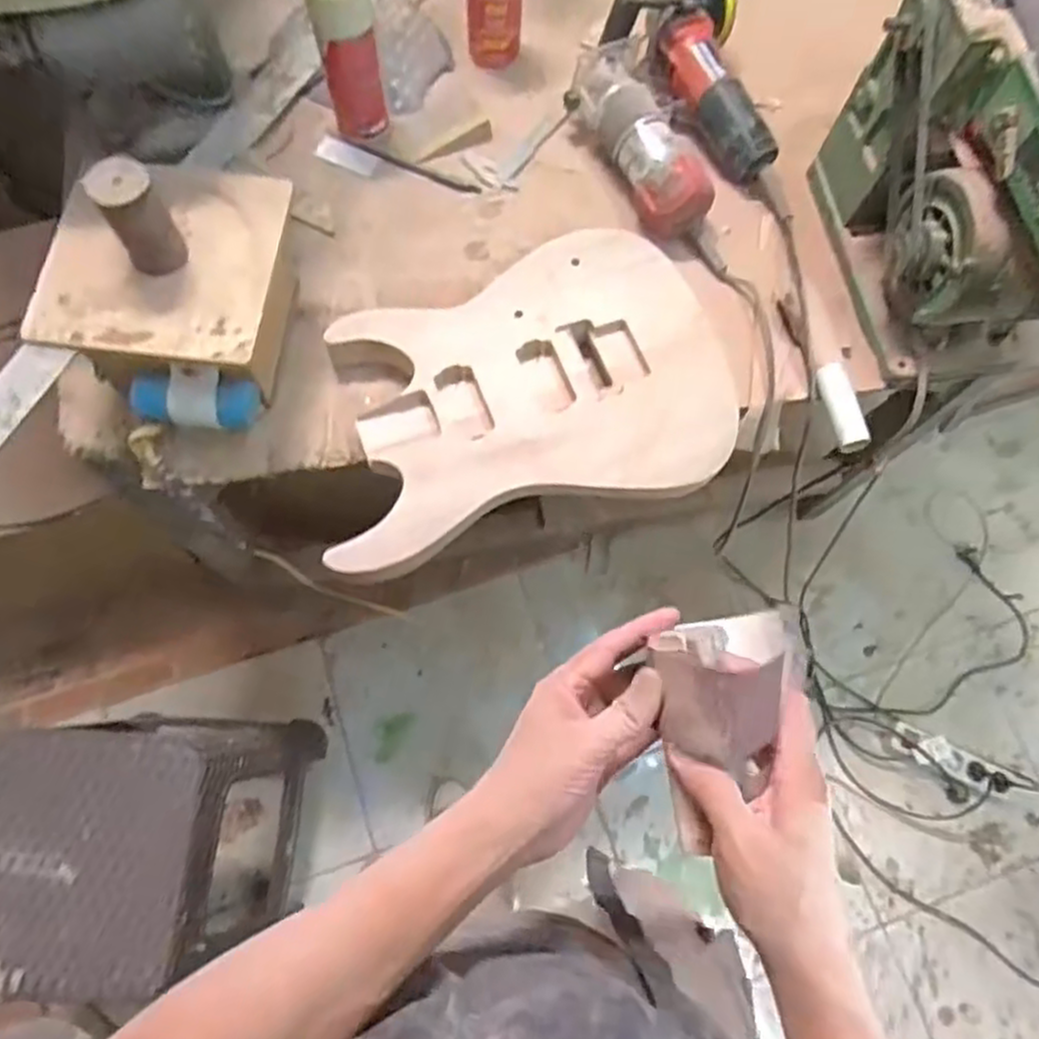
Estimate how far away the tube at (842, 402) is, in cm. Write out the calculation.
Endpoints: (827, 363), (858, 451)
Real size ≈ 9.7 cm
Apparent size = √((858 - 827)² + (451 - 363)²) = 93 px
Focal length ≈ 740 px
Depth = focal length · real size / apparent size = 740 · 9.7 / 93 = 77.2 cm
